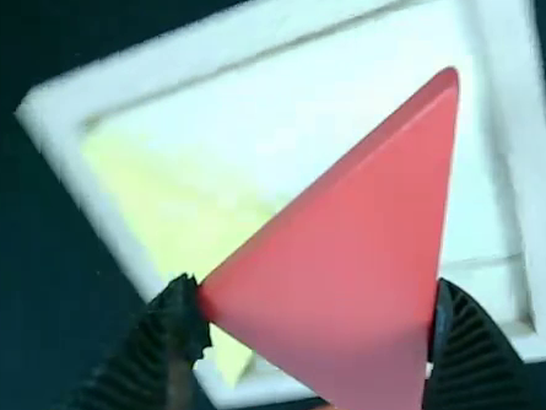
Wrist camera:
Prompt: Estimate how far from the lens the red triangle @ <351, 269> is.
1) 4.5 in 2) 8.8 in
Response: 1) 4.5 in

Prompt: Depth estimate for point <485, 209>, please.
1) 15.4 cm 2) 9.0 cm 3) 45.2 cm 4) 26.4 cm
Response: 1) 15.4 cm

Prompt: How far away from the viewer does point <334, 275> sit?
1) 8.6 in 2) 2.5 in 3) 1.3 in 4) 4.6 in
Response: 4) 4.6 in

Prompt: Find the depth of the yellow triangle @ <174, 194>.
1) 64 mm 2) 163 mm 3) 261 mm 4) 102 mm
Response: 2) 163 mm

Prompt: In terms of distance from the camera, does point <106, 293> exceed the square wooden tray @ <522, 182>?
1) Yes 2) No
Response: 1) Yes

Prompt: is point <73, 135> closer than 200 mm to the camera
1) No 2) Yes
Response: 2) Yes

